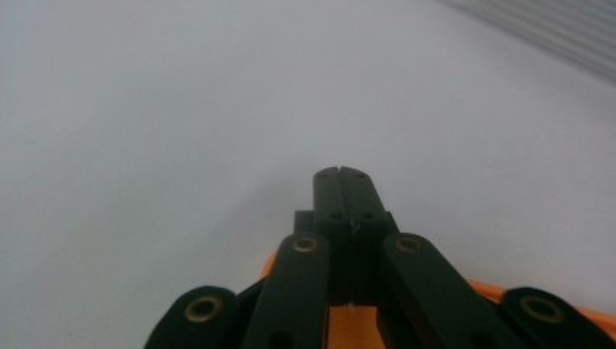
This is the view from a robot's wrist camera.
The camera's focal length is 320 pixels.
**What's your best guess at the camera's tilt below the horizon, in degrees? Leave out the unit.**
63

